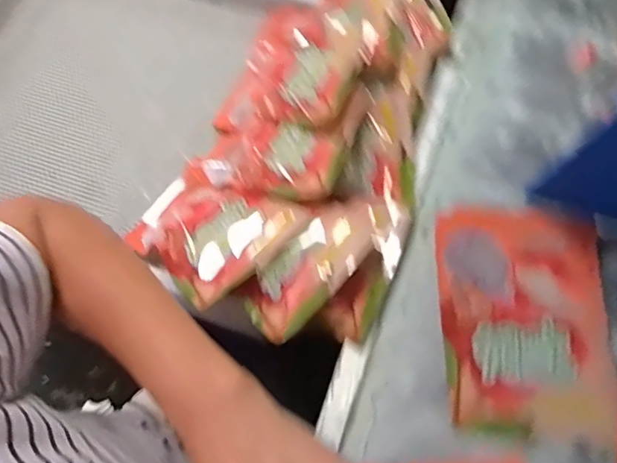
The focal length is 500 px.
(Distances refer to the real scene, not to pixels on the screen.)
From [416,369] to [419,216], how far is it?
167 millimetres

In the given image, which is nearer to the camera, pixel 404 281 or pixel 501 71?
pixel 404 281

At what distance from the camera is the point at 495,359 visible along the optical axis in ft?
1.694

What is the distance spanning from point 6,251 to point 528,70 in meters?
0.648

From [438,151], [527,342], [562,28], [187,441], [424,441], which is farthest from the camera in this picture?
[562,28]

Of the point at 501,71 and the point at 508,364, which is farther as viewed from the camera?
the point at 501,71

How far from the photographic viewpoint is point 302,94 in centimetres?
60.4

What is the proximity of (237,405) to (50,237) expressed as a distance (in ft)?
0.550

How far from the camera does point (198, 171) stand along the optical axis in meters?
0.610

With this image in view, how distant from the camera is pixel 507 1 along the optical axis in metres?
0.698

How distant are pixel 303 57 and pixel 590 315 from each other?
1.387 ft

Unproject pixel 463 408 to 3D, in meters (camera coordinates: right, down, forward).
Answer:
(0.146, 0.167, 0.496)

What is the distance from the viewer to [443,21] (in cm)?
67.9

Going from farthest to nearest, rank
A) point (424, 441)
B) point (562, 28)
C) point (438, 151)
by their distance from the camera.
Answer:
point (562, 28) > point (438, 151) > point (424, 441)

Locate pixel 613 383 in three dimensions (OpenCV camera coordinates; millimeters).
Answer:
(291, 145, 515)

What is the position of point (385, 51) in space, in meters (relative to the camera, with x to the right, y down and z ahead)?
(0.097, -0.231, 0.638)

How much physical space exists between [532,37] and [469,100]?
13.7 cm

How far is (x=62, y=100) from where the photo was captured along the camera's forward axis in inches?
27.41

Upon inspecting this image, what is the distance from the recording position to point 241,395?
0.938ft

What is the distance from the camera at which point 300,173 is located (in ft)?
1.839

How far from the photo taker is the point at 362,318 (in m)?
0.523

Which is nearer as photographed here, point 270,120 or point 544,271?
point 544,271

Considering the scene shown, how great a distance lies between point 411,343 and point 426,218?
0.465 ft
